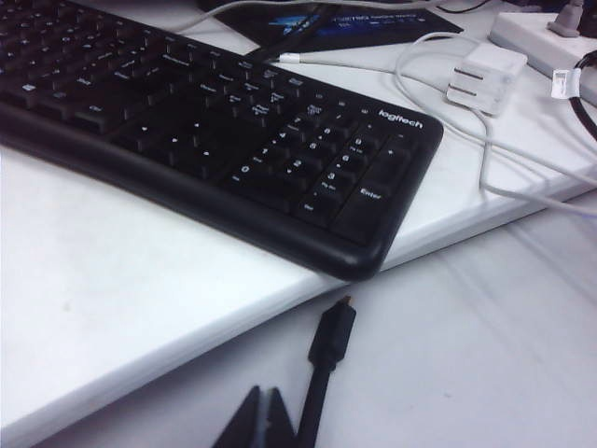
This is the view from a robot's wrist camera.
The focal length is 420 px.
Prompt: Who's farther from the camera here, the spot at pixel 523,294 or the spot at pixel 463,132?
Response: spot at pixel 463,132

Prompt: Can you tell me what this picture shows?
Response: A black Logitech keyboard sits on a white surface with a white charger and cables behind it, while a black connector on a cable is in front, near the tip of a dark gripper.

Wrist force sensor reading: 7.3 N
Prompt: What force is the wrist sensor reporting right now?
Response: The wrist sensor is reporting a force of 7.3 N.

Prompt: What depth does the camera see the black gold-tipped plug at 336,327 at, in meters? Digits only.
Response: 0.192

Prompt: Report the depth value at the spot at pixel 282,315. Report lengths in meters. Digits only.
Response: 0.204

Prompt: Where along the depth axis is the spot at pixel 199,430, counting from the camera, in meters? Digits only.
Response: 0.163

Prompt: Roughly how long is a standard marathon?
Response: About 42.2 kilometres

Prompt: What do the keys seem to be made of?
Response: Black plastic

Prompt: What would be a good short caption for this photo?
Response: Keyboard and cables on a white desk

